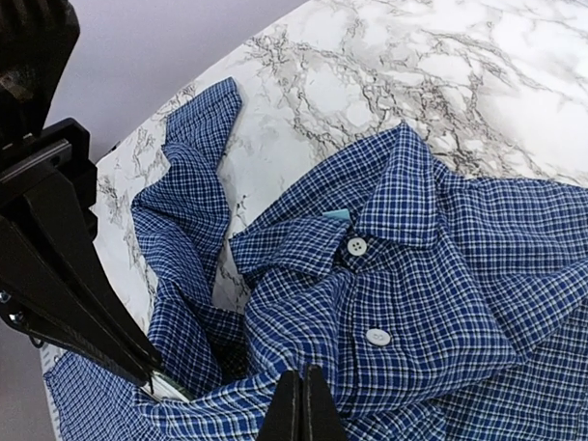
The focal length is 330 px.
far object the spot at pixel (285, 124) vs the spot at pixel (12, 169)	the spot at pixel (285, 124)
depth reading for the spot at pixel (228, 102)	36 cm
sensor-to-spot at pixel (296, 313) distance	15 cm
the spot at pixel (154, 35) to the spot at pixel (488, 399) straight line	57 cm
the spot at pixel (356, 149) distance from lens	25 cm
